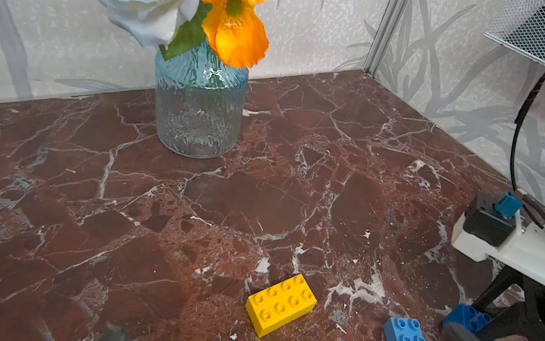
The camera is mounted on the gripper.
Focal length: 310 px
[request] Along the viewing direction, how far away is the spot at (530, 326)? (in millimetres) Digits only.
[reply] 246
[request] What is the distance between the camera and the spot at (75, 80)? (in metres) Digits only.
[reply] 0.515
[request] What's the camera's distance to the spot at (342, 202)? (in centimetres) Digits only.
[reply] 45.6
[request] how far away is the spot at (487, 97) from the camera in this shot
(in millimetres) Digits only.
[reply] 692
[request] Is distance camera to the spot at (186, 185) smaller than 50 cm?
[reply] Yep
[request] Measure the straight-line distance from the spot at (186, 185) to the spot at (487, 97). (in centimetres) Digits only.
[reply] 69.4
